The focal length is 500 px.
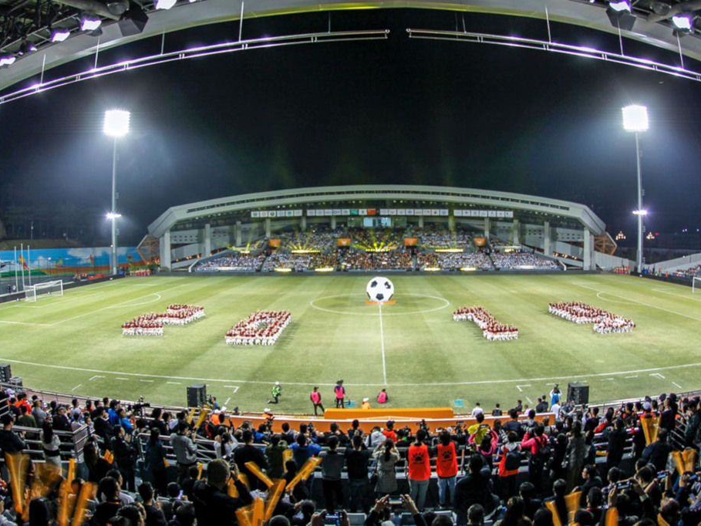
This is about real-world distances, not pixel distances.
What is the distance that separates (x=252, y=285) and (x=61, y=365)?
28840 millimetres

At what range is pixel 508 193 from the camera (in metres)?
72.7

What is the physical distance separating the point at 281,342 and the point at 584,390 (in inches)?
601

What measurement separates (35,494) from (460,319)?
26.0 m

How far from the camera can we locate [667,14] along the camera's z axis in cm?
932

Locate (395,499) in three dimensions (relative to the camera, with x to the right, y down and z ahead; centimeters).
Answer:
(73, 379, 797)

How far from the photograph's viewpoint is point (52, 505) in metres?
5.45

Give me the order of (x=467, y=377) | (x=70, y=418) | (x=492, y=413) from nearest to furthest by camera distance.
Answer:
(x=70, y=418)
(x=492, y=413)
(x=467, y=377)

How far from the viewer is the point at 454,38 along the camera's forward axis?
10834mm

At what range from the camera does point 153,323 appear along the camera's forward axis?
28.3 metres

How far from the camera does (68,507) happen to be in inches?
219

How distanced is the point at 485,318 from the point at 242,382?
46.0 ft

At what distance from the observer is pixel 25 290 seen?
143 ft

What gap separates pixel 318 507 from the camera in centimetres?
838

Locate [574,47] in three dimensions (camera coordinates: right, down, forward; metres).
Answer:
(4.97, -4.77, 10.87)

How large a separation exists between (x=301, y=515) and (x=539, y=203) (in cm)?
7070

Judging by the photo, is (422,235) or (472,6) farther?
(422,235)

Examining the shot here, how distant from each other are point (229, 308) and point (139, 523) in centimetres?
3283

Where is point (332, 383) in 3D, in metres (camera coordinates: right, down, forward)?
(-0.68, 4.71, 19.50)

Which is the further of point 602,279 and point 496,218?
point 496,218

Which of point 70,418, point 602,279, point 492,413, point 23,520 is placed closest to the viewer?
point 23,520

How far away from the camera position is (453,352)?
23.2 m

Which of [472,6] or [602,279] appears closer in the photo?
[472,6]
